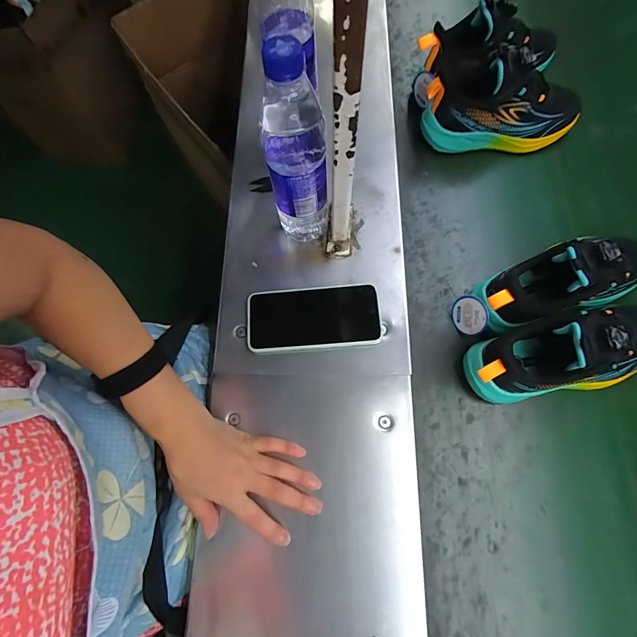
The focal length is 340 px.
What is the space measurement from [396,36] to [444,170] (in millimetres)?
270

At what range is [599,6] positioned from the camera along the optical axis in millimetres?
569

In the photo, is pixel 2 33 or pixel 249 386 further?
pixel 2 33

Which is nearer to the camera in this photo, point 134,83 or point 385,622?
point 385,622

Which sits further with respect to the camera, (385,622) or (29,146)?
(29,146)

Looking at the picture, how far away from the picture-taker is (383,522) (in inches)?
14.19

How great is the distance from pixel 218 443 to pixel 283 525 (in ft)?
0.37

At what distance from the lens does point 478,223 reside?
1.578 feet

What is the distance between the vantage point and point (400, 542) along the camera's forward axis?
0.35 metres

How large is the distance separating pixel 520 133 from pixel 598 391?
35.7 cm

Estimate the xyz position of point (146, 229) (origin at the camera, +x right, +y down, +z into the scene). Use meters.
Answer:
(-0.786, -0.404, 1.549)

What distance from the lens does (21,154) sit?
1230 mm

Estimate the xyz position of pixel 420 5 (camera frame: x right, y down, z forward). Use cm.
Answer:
(17.5, -54.0, 59.4)

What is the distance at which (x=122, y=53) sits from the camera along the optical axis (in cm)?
93.1

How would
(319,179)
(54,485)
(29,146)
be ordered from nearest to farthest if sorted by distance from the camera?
(54,485) → (319,179) → (29,146)

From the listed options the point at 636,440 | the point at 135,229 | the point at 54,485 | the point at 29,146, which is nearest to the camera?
the point at 54,485

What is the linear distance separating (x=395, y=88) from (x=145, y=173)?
1.16 metres

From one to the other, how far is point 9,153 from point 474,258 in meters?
1.62

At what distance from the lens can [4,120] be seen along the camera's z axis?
112.9 cm

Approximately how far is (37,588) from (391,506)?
0.30 metres

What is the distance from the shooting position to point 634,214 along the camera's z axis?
0.46 m

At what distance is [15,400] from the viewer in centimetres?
18.6

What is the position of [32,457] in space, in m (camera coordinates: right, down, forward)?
(-0.148, 0.072, 0.174)
